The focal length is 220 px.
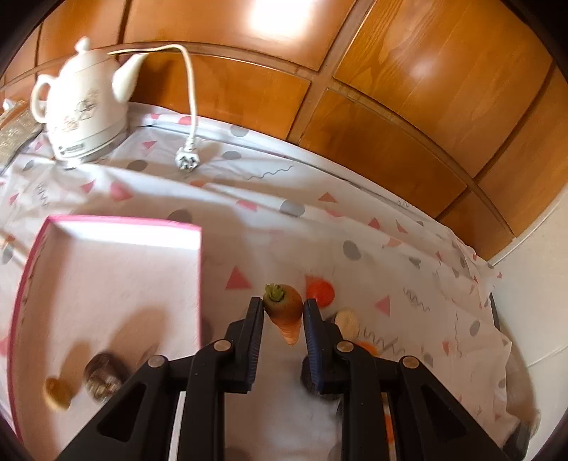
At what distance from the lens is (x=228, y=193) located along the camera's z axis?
0.245 metres

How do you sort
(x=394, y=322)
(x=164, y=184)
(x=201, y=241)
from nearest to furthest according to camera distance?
(x=201, y=241) → (x=164, y=184) → (x=394, y=322)

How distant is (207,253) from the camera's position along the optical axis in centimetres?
20.7

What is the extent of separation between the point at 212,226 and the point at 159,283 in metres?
0.084

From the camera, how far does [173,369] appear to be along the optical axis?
0.068 meters

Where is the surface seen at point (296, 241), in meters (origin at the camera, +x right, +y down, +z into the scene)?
(0.016, -0.006, 0.255)

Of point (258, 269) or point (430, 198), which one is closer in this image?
point (258, 269)

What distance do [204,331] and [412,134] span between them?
41.3 centimetres

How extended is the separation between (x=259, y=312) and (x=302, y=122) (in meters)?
0.317

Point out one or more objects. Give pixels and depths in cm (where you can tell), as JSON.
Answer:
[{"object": "carrot", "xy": [285, 312], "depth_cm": 12.9}, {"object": "pink tray", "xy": [201, 284]}]

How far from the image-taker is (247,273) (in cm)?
21.3

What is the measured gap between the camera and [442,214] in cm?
40.8

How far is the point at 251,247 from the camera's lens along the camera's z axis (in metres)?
0.229

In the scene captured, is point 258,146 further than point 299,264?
Yes

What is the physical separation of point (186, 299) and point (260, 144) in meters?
0.263

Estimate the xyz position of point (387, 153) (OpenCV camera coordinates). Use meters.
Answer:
(0.187, -0.168, 0.330)

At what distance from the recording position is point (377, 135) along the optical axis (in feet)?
1.013

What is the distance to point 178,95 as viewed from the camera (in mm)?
274
